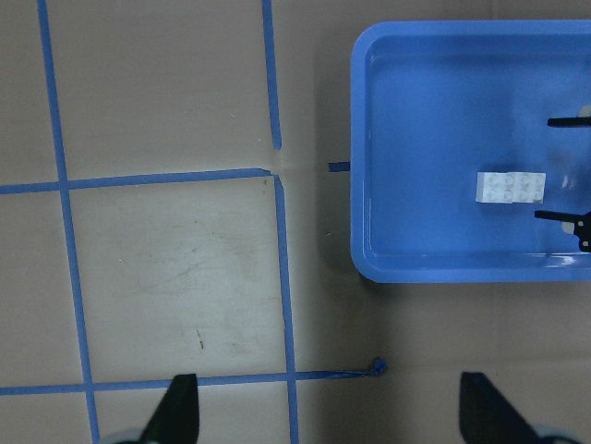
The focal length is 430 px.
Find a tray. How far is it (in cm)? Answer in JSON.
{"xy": [454, 99], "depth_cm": 46.0}
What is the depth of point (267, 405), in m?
0.506
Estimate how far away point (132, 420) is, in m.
0.510
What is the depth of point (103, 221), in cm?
48.2
